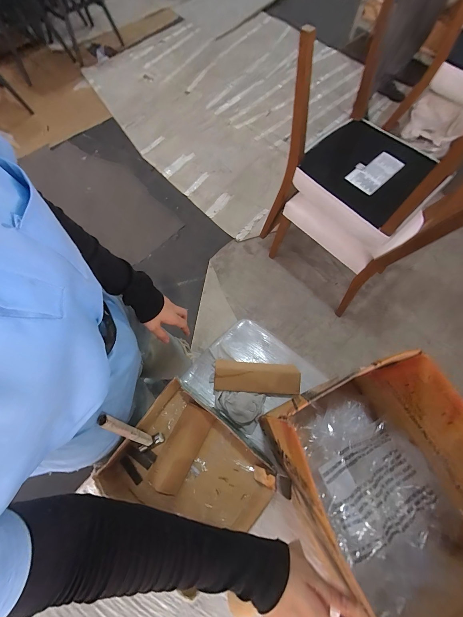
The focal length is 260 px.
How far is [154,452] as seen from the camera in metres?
0.522

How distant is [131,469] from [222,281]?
1.130 metres

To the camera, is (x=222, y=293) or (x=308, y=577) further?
(x=222, y=293)

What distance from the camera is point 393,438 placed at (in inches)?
20.06

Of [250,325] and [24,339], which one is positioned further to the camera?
[250,325]

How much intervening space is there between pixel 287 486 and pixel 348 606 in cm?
13.1

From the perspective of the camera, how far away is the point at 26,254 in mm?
194

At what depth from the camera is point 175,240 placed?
5.442ft

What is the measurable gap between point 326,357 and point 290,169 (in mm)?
1029

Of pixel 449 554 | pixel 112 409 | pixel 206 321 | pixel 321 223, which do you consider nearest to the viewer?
pixel 112 409

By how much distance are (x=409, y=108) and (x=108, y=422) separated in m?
2.208

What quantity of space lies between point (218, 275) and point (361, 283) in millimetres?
760

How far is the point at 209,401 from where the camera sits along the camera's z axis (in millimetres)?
562

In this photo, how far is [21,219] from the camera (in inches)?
7.64

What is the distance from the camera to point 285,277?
1.498m

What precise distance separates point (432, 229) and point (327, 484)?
77.6 centimetres

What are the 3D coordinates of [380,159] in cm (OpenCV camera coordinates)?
(60.5, -60.5, 105.0)

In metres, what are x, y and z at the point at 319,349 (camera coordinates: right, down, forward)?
(0.491, 0.232, 1.451)

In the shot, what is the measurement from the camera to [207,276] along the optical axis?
1526 mm

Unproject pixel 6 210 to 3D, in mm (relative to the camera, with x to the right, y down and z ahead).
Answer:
(-164, -71, 188)

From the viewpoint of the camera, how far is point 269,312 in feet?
4.903

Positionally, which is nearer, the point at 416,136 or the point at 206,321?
the point at 206,321

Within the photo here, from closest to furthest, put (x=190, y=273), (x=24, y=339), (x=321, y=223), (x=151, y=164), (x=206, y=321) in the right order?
(x=24, y=339) → (x=321, y=223) → (x=206, y=321) → (x=190, y=273) → (x=151, y=164)
